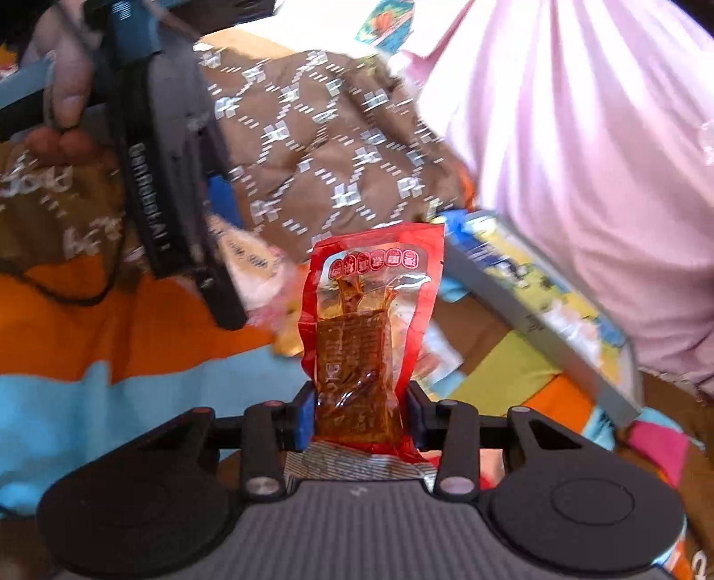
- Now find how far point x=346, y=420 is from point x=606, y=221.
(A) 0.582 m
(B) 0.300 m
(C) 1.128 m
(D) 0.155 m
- (A)
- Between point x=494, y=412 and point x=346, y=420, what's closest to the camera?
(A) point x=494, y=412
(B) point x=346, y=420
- (B)
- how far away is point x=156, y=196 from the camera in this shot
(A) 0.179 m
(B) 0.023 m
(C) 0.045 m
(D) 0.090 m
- (D)
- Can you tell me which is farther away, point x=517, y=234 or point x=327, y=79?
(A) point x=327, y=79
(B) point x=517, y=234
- (B)
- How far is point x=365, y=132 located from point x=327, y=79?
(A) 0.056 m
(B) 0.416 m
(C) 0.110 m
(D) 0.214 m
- (C)
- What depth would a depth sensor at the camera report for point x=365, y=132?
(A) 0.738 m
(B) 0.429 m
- (B)
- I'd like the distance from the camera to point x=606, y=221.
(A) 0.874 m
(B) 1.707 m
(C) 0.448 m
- (C)
